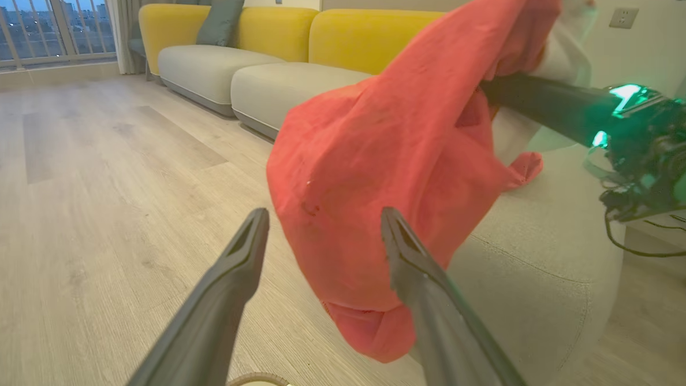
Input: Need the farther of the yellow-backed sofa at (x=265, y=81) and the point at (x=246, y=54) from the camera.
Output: The point at (x=246, y=54)
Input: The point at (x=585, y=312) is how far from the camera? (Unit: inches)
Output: 15.8 in
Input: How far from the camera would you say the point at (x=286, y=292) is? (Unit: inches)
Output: 29.3 in
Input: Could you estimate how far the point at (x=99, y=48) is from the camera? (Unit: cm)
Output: 294.4 cm
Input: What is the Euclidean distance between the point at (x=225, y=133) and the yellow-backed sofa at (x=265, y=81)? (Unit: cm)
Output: 44.8 cm
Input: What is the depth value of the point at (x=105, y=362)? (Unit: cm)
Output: 55.3 cm
